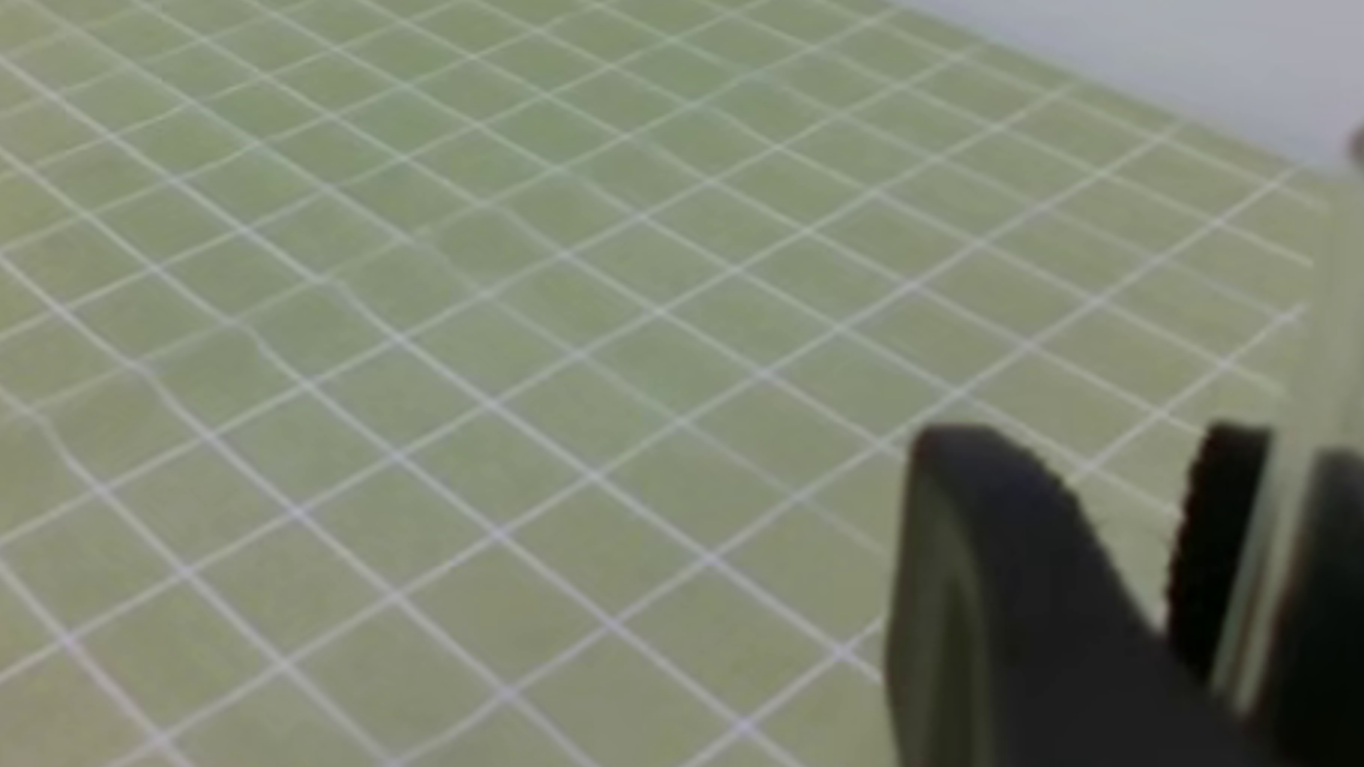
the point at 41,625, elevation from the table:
0.0 centimetres
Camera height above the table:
35.7 centimetres
